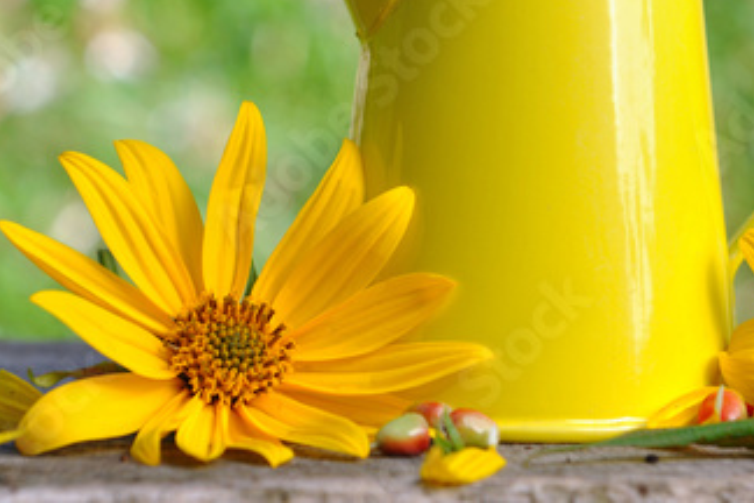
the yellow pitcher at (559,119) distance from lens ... 36 cm
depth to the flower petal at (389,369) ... 35 cm
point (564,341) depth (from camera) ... 36 cm
